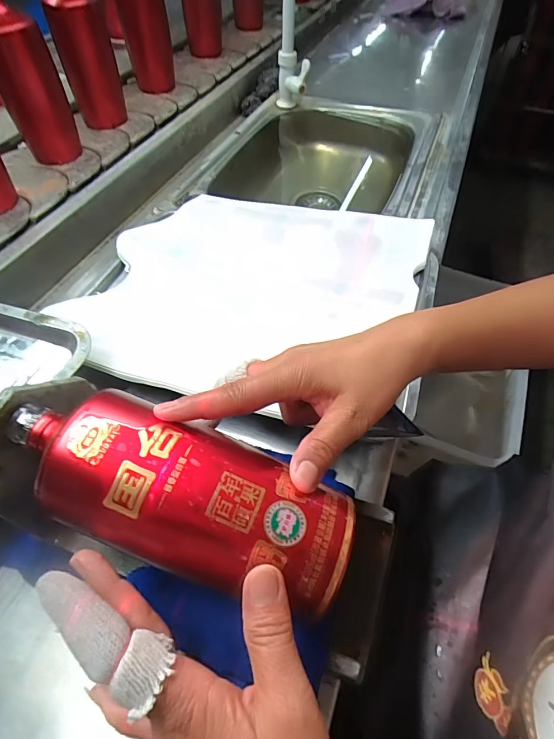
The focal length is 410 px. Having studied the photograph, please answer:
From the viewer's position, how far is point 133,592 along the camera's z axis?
0.691ft

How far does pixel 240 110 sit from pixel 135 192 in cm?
41.8

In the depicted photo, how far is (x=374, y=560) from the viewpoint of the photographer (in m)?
0.286

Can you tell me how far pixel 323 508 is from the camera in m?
0.226

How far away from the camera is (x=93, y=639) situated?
0.568ft

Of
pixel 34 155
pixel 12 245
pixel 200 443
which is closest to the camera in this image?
pixel 200 443

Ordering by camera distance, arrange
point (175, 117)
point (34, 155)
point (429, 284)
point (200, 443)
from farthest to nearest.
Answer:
point (175, 117) > point (34, 155) > point (429, 284) > point (200, 443)

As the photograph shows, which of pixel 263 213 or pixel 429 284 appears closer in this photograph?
pixel 429 284

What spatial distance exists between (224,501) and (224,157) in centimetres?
67.2

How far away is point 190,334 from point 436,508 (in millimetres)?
328

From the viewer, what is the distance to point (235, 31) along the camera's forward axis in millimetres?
1123

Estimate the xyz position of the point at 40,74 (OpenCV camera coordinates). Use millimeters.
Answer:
(-340, -424, 587)

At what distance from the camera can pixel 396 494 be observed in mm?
399

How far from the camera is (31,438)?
9.74 inches

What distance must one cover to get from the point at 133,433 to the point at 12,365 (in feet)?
0.718

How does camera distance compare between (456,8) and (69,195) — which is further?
(456,8)

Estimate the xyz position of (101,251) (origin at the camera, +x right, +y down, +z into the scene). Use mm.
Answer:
(-258, -174, 602)

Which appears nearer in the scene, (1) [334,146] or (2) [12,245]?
(2) [12,245]

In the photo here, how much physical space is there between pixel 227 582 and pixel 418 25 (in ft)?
5.351

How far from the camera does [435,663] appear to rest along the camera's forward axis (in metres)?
0.286

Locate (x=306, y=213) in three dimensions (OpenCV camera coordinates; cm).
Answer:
(4.1, -21.3, 55.0)

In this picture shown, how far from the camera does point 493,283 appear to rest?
3.732 ft

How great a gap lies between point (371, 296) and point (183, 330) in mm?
226
